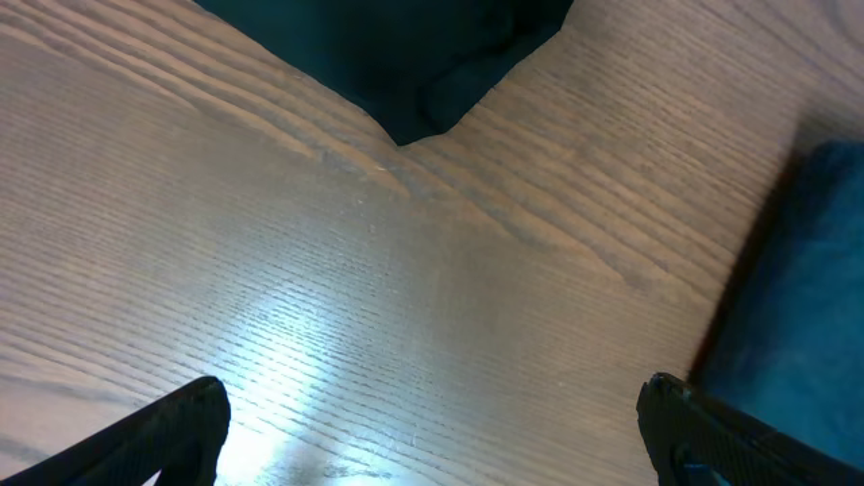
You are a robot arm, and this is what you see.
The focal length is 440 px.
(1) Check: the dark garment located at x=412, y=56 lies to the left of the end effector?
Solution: Yes.
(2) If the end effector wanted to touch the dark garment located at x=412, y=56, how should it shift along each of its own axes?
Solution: Left: 1.1 cm, then up: 6.0 cm, then forward: 17.7 cm.
